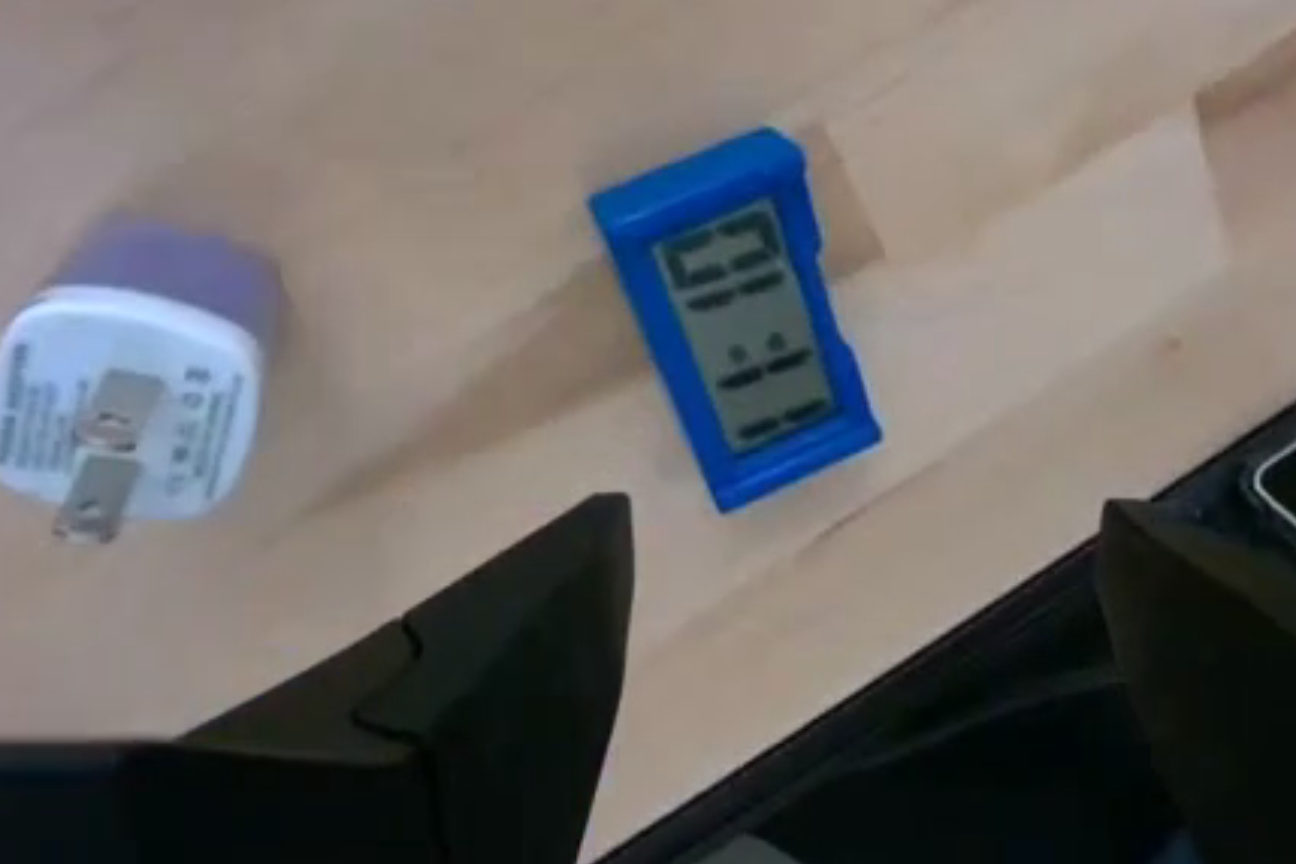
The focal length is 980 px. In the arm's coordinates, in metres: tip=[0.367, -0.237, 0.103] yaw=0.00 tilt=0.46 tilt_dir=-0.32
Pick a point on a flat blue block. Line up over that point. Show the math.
Flat blue block: pixel (738, 354)
Where the gripper would land: (664, 324)
Error right in the image ≈ 0.012 m
Error up in the image ≈ -0.008 m
Image right, in the arm's axes = (cos(yaw), sin(yaw)) = (cos(0.00), sin(0.00)) = (1.000, 0.000)
Image up, in the arm's axes = (-sin(yaw), cos(yaw)) = (0.000, 1.000)
Move = error right × image right + error up × image up = 0.012 × (1.000, 0.000) + (-0.008) × (0.000, 1.000) = (0.012, -0.008) m
New position = tip + move = (0.367, -0.237) + (0.012, -0.008) = (0.379, -0.245) m
Distance to move = √(0.012² + (-0.008)²) = 0.014 m
Lined up to begin with (within 0.02 m)? 0.014 < 0.02, so yes
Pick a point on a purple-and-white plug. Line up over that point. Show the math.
Purple-and-white plug: pixel (125, 385)
Where the gripper would land: (664, 324)
Error right in the image ≈ -0.074 m
Error up in the image ≈ 0.012 m, after correcting for the viewing angle (in raw pixels, the point is below the landing spot)
Image right, in the arm's axes = (cos(yaw), sin(yaw)) = (cos(0.00), sin(0.00)) = (1.000, 0.000)
Image up, in the arm's axes = (-sin(yaw), cos(yaw)) = (0.000, 1.000)
Move = error right × image right + error up × image up = -0.074 × (1.000, 0.000) + 0.012 × (0.000, 1.000) = (-0.074, 0.012) m
New position = tip + move = (0.367, -0.237) + (-0.074, 0.012) = (0.293, -0.225) m
Distance to move = √((-0.074)² + 0.012²) = 0.075 m
Lined up to begin with (within 0.02 m)? 0.075 ≥ 0.02, so no
